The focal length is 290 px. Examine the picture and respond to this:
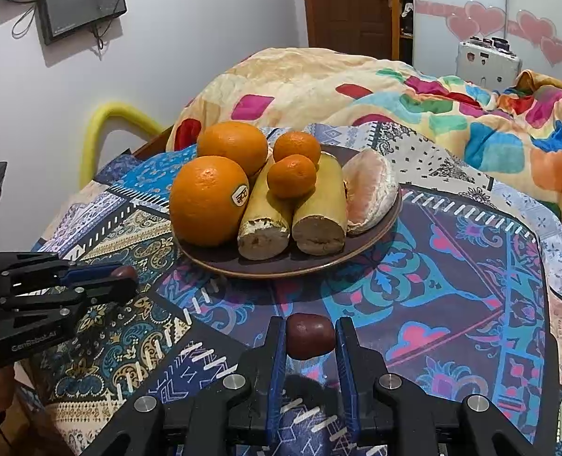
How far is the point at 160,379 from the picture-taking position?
14.6 cm

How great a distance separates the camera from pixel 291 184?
18.7 cm

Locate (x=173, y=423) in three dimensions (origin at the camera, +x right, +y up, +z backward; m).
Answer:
(-0.029, -0.049, -0.059)

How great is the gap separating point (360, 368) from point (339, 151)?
10.15 inches

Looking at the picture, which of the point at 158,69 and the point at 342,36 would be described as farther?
the point at 342,36

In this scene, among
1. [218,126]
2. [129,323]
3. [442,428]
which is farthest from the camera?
[218,126]

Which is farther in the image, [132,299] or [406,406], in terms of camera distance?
[132,299]

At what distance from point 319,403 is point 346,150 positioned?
244 mm

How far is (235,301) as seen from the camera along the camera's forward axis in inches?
7.39

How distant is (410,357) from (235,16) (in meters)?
2.20

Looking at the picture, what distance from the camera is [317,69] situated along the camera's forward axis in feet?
2.43

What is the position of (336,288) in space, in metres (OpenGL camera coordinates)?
(0.036, -0.039, -0.185)

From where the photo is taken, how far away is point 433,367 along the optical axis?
0.13m

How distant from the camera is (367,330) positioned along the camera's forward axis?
6.22 inches

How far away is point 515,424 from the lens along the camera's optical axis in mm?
89

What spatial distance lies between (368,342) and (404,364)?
2.5 centimetres

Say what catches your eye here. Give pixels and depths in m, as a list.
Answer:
- peeled citrus [372, 197]: 0.203 m
- mandarin [293, 176]: 0.186 m
- plate [279, 268]: 0.182 m
- stickered orange [208, 200]: 0.179 m

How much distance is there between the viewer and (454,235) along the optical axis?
20.6 centimetres
